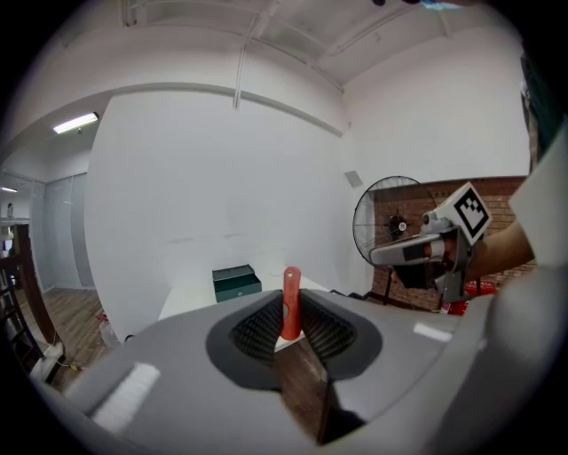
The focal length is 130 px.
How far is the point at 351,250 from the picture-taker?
149.5 centimetres

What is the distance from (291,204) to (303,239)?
0.301 m

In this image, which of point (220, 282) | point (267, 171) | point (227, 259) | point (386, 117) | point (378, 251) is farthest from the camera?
point (386, 117)

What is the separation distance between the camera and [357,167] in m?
1.317

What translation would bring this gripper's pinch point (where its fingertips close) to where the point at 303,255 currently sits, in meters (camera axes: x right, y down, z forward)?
(0.141, 0.185, 0.989)

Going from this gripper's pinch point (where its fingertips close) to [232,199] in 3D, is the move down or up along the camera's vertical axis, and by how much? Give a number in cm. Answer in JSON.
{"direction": "up", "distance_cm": 22.6}

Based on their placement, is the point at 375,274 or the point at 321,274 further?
the point at 375,274

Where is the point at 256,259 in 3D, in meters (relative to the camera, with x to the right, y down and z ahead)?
(-0.199, 0.219, 0.888)

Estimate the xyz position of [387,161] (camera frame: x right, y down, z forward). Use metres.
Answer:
(1.061, -0.683, 1.112)

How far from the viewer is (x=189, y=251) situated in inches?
26.40

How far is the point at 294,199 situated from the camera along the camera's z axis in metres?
1.046

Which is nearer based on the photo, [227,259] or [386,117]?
[227,259]

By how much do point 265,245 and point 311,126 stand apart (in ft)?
4.021

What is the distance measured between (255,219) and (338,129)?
140.3 cm

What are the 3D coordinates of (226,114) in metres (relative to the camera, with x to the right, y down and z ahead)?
(-0.410, -0.792, 0.732)

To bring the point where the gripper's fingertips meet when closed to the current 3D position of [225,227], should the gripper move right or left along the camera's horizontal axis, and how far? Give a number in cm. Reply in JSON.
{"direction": "left", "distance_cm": 37.3}

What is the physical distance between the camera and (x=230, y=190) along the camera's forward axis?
31.11 inches

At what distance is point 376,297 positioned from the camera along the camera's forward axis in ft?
4.637

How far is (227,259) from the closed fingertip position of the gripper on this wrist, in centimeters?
78.8

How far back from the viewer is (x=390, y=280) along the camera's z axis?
968 millimetres

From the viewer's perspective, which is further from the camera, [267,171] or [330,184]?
[330,184]

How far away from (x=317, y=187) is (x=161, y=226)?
1201 mm

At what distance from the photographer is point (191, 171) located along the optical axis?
659 millimetres

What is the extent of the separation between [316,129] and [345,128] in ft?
1.679

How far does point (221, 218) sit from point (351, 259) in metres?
1.454

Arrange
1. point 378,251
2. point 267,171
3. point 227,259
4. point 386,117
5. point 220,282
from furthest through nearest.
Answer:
point 386,117, point 267,171, point 227,259, point 220,282, point 378,251

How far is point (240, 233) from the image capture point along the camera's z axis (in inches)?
32.88
